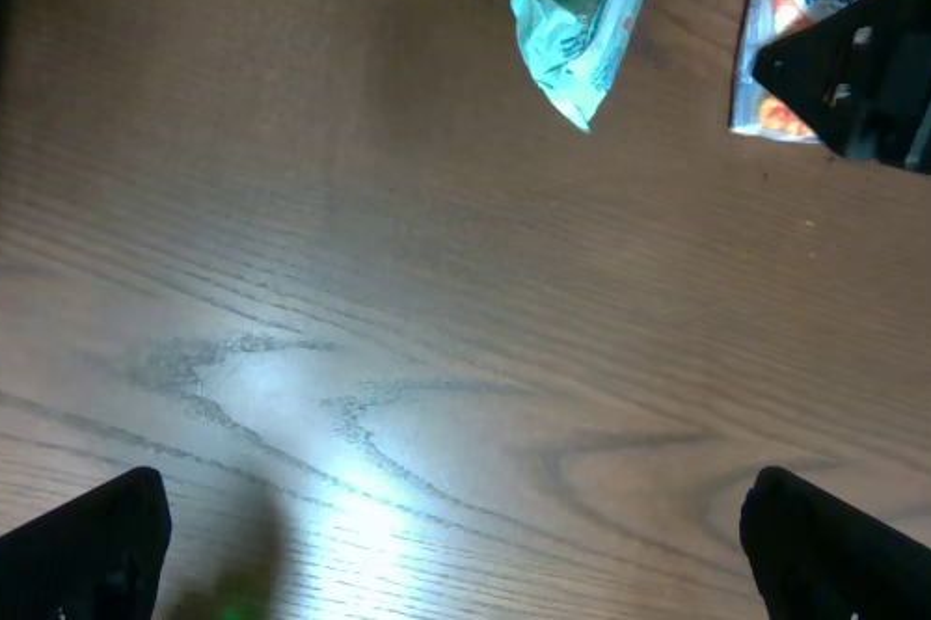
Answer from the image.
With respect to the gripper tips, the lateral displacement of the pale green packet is 0.055m to the right.
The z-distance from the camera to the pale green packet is 0.265m.
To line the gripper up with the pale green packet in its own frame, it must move 0.064m up.
